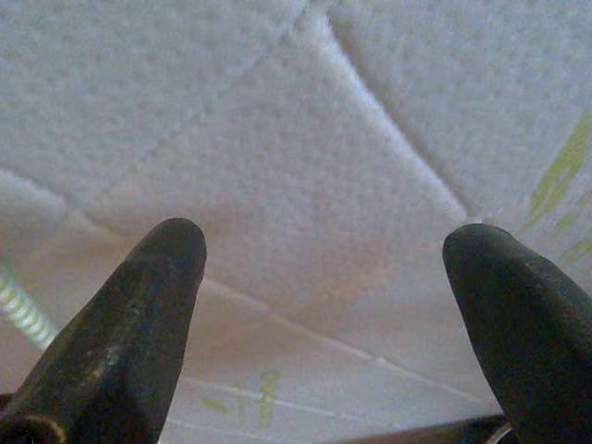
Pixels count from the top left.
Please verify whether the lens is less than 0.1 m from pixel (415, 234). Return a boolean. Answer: false
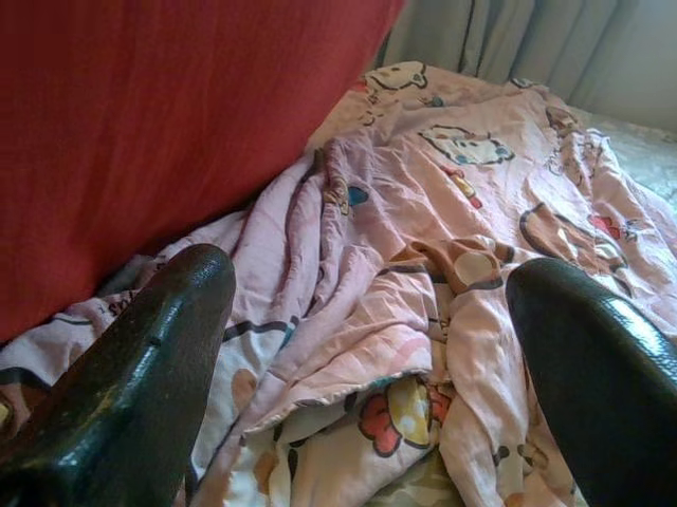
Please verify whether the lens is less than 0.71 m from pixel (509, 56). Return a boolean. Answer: false
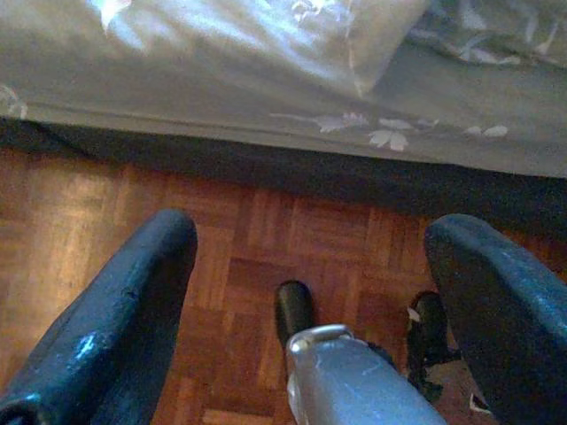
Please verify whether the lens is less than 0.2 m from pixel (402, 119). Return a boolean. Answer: false
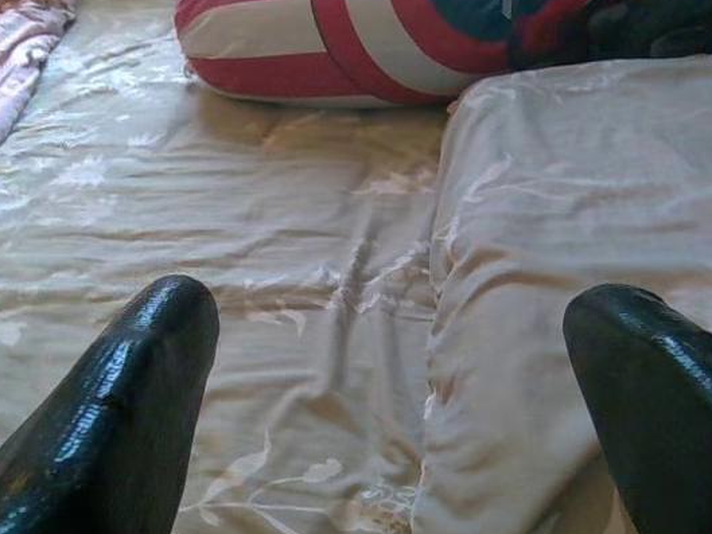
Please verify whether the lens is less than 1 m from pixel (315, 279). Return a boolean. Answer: true
